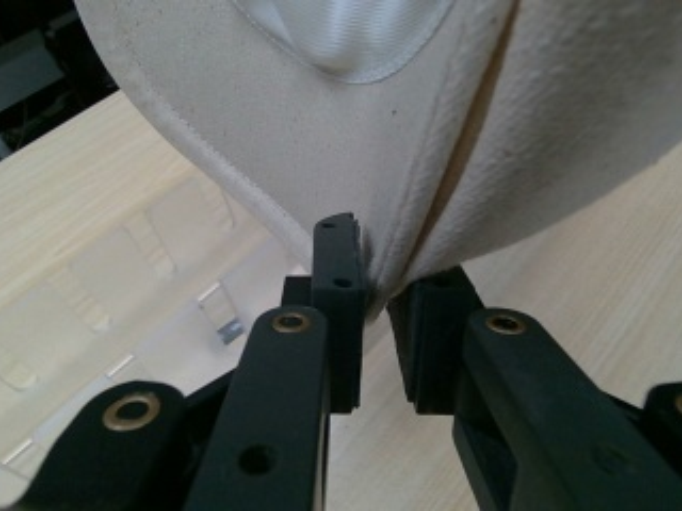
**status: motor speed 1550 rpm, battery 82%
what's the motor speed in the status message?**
the motor speed is 1550 rpm.

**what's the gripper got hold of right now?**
the edge of some beige fabric

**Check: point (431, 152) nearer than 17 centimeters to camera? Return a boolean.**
true

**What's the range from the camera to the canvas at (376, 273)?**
9.4 centimeters

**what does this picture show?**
it's a close-up of a black gripper pinching a beige fabric item above a light wood-look surface with a clear plastic container on the left.

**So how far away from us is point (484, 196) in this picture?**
7.5 centimeters

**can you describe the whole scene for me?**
a black two-fingered gripper is pinching a folded piece of beige fabric that has a smoother whitish patch on it. below it is a pale wood-grain surface, with a clear plastic tray or organizer on the left. the top left corner is dark, with some unclear objects in it.

